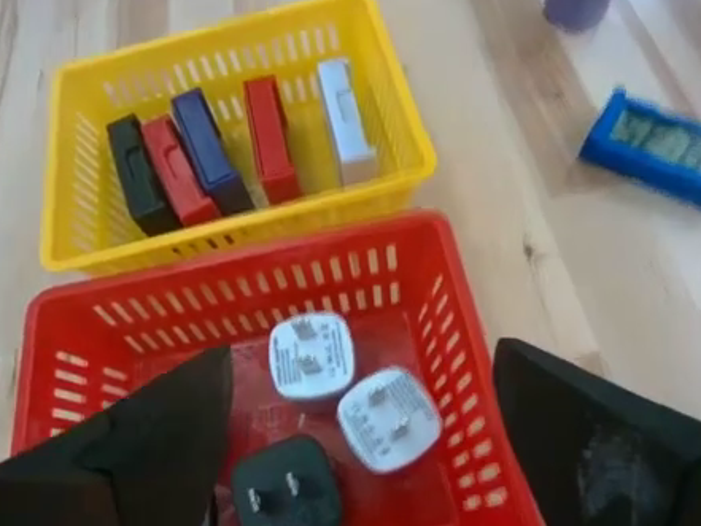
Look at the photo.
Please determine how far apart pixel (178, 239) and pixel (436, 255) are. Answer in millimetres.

92 millimetres

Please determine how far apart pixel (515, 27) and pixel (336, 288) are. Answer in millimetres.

197 millimetres

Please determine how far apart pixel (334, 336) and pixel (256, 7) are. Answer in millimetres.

245 millimetres

